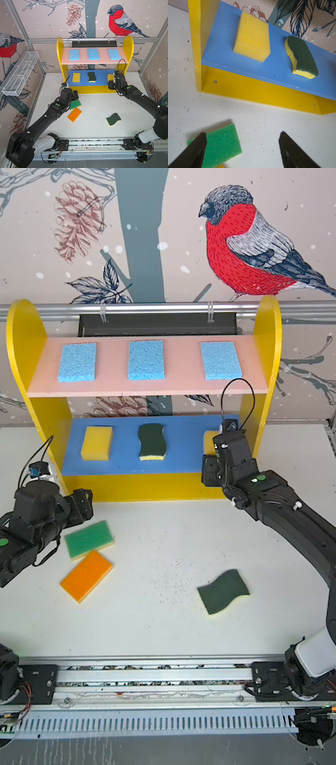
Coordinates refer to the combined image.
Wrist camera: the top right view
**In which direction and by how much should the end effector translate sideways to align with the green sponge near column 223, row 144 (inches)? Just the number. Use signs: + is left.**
+1.8

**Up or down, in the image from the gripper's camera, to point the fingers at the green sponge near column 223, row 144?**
down

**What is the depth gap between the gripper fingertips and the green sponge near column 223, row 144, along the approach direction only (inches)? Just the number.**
3.2

